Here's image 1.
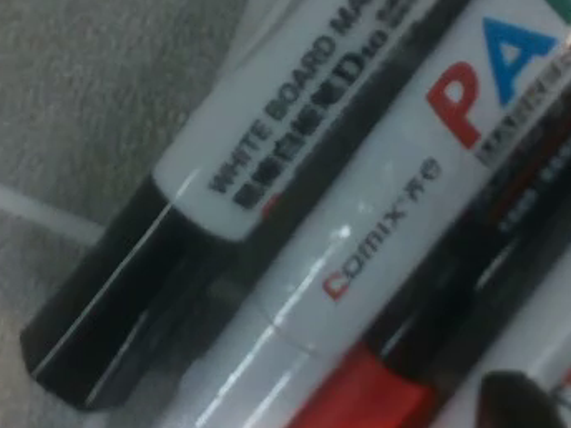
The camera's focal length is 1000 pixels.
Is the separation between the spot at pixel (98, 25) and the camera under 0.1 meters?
Nope
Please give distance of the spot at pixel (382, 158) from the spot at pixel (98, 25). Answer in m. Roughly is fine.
Roughly 0.04 meters
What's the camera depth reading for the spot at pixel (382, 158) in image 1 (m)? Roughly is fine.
Roughly 0.12 meters
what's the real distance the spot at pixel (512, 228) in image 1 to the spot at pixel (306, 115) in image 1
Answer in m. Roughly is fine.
Roughly 0.03 meters
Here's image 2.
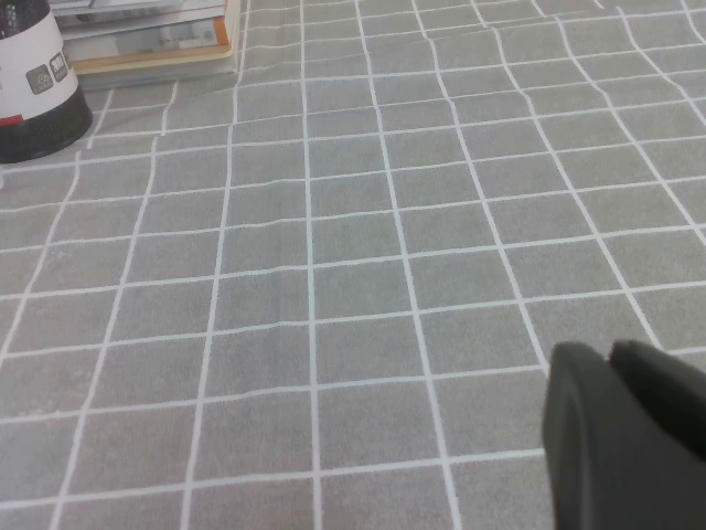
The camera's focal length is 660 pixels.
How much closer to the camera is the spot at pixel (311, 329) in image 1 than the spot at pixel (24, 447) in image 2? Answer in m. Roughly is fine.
0.14 meters
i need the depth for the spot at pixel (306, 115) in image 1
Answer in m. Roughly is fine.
Roughly 0.12 meters
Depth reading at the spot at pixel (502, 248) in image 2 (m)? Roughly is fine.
Roughly 0.33 meters
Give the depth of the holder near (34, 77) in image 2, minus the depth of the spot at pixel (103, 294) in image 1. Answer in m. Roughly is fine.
0.28 meters
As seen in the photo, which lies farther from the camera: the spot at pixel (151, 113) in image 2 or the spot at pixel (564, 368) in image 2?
The spot at pixel (151, 113) in image 2
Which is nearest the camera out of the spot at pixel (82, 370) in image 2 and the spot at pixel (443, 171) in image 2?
The spot at pixel (82, 370) in image 2
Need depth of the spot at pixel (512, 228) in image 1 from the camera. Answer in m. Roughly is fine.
Roughly 0.13 meters
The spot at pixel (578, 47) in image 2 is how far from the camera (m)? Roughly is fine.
Roughly 0.47 meters
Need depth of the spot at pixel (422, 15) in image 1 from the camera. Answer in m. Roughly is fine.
Roughly 0.12 meters
